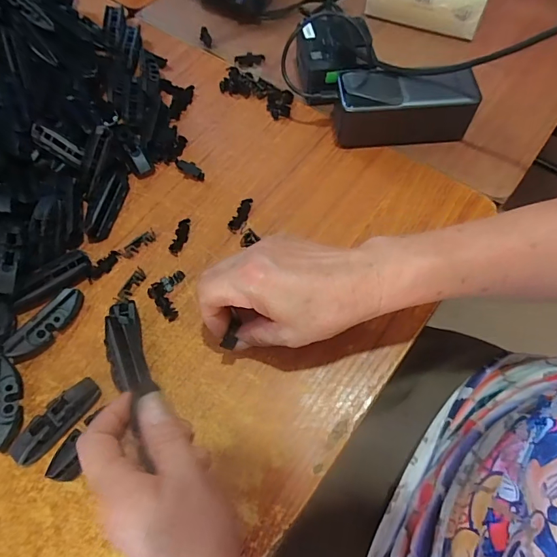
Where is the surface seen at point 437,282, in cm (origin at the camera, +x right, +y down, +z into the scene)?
(10.3, 0.2, 27.0)

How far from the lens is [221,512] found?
0.23 metres

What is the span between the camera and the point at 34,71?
0.46 metres

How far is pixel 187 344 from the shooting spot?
34.6cm

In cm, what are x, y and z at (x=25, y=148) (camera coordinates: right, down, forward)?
(-25.3, -13.0, 41.6)

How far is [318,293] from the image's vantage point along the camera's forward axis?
0.27 meters

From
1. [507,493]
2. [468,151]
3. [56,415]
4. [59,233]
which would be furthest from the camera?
[468,151]

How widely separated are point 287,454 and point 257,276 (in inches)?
5.43

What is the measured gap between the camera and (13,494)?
0.996 ft

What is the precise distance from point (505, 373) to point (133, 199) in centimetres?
41.2

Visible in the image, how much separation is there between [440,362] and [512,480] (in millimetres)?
197

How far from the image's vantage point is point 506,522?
24.6 centimetres

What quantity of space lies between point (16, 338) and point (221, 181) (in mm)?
227

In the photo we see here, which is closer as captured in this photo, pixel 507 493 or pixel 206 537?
pixel 206 537

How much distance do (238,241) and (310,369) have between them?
134mm

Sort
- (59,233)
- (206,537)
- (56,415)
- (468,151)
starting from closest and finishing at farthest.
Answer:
(206,537) → (56,415) → (59,233) → (468,151)

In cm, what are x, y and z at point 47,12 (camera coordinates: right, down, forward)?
(-26.5, -30.5, 47.7)

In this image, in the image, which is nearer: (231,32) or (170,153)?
(170,153)

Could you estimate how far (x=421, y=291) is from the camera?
0.27 meters

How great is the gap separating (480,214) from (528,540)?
0.27 meters

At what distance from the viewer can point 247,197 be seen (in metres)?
0.41

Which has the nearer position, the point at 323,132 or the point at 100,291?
the point at 100,291

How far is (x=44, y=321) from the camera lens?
0.34 m
